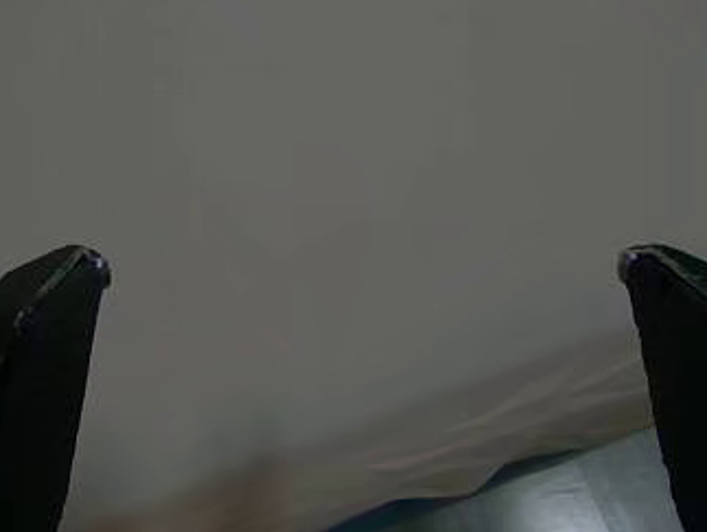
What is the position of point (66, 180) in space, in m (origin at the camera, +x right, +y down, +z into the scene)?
(-0.116, -0.035, 0.354)

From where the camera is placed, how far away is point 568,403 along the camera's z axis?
34.3cm

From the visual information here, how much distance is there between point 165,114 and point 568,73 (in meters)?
0.17

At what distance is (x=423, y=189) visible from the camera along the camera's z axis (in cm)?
35.2

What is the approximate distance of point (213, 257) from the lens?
0.34 m

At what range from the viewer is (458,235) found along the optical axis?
34.5 cm

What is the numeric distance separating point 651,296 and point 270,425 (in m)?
0.24

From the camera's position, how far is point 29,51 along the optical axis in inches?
14.91

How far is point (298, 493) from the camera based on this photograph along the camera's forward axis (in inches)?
13.24

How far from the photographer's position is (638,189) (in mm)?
353

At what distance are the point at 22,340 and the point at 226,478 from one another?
0.25 metres

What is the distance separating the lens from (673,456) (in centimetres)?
10.4

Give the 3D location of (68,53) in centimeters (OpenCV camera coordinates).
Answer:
(-12.4, -9.3, 37.8)

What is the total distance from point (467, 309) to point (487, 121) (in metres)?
0.08

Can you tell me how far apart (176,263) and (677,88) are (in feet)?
0.70

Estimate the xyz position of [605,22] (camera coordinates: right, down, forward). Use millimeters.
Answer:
(107, -104, 381)

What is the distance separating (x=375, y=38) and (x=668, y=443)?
29.8 cm

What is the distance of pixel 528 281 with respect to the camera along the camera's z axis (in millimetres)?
340
